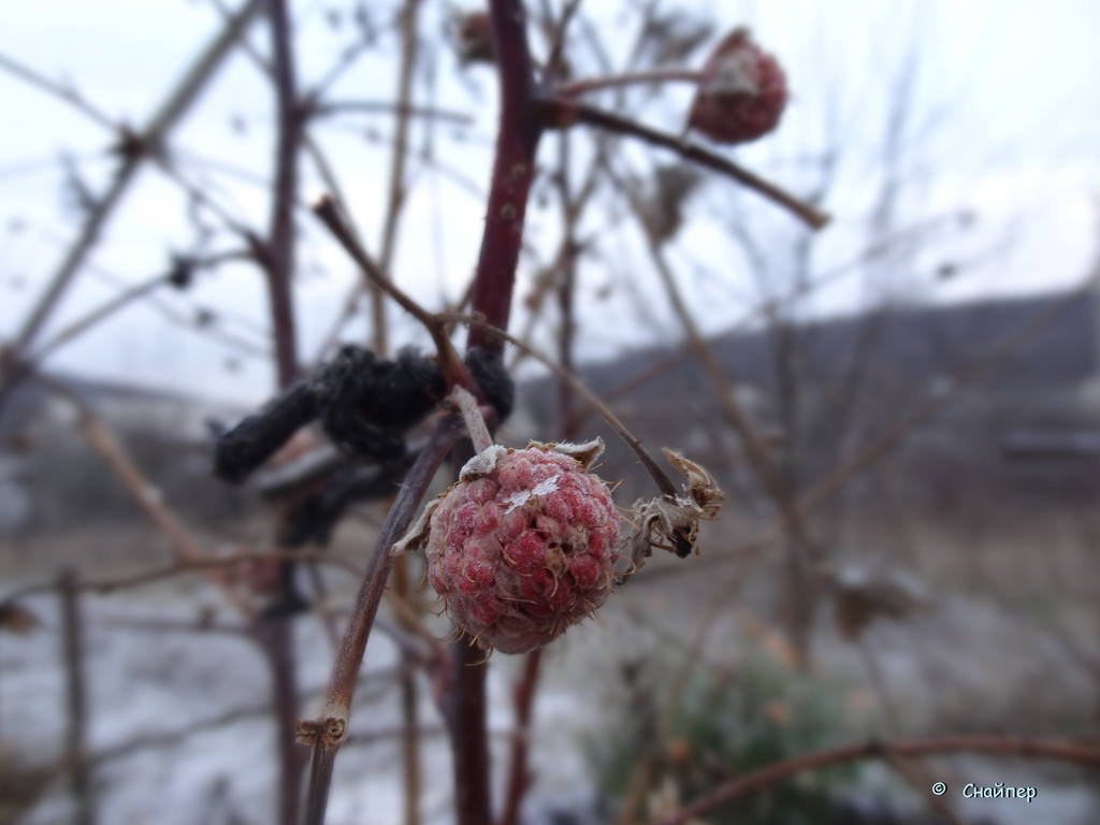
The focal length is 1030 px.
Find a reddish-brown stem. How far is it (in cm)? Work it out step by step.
Position in the image: (681, 148)
Endpoints: (545, 98), (828, 219)
Size in the image = √((828 - 545)² + (219 - 98)²) = 308 px
Actual size ≈ 3.5 cm
Depth = focal length × actual size / size in the image = 1030 × 3.5 / 308 = 11.7 cm
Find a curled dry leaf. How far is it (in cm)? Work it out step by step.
Position in the image: (676, 512)
Endpoints: (631, 572), (706, 471)
Size in the image = √((706 - 631)² + (572 - 471)²) = 126 px
Actual size ≈ 1.1 cm
Depth = focal length × actual size / size in the image = 1030 × 1.1 / 126 = 9.0 cm
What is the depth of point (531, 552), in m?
0.088
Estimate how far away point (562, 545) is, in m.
0.089
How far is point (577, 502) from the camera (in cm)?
9.0
